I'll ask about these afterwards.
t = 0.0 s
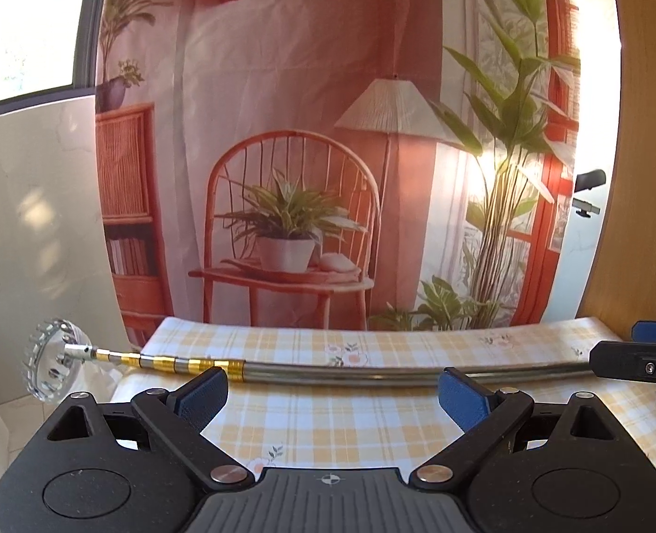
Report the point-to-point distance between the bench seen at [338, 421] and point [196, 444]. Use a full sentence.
In the real scene, the bench seen at [338, 421] and point [196, 444] are separated by 0.350 metres, point to point.
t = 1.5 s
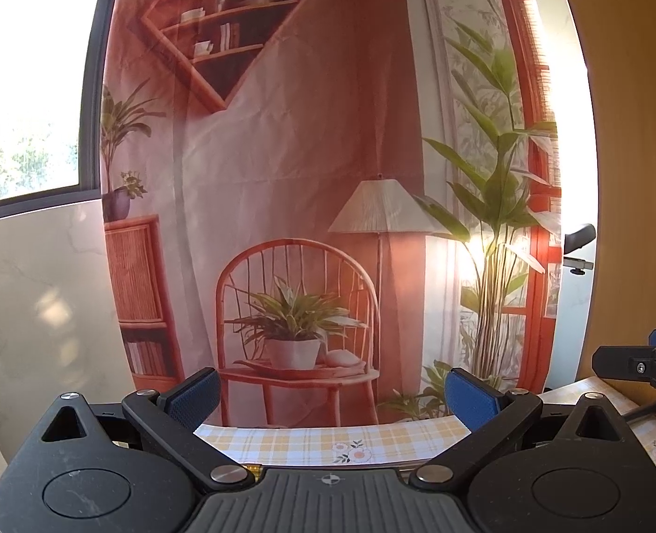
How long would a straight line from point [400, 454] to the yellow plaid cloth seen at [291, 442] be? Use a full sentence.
The straight-line distance between point [400, 454] and the yellow plaid cloth seen at [291, 442] is 0.187 metres.
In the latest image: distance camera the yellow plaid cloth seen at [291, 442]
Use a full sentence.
In camera coordinates, the yellow plaid cloth seen at [291, 442] has a depth of 0.550 metres.
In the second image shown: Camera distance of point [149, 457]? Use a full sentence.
The image puts point [149, 457] at a depth of 0.058 metres.
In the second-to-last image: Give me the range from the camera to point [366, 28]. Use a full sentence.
From the look of it, point [366, 28] is 0.620 metres from the camera.
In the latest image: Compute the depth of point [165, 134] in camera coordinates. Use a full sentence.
From the lens, point [165, 134] is about 0.775 metres away.
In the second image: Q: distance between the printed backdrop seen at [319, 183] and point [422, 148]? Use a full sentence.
The estimated distance from point [422, 148] to the printed backdrop seen at [319, 183] is 0.247 metres.
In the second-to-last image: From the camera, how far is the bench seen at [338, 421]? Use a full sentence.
The camera is separated from the bench seen at [338, 421] by 0.385 metres.
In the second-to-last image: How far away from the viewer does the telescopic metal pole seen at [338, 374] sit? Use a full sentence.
The distance from the camera to the telescopic metal pole seen at [338, 374] comes out to 0.434 metres.
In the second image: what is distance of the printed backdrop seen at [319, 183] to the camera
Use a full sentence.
The distance from the camera to the printed backdrop seen at [319, 183] is 0.777 metres.
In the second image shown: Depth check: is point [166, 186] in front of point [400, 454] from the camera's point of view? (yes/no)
no
